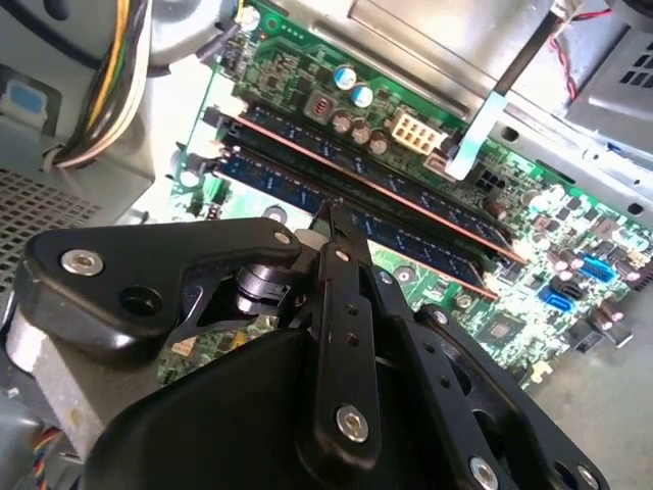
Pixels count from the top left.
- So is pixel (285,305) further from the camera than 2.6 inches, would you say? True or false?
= True
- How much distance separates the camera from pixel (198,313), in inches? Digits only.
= 3.8
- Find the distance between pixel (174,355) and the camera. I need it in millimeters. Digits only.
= 239
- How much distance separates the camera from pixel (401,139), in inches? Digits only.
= 6.6
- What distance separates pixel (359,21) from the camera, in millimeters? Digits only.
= 168
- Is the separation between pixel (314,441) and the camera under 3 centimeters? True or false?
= False
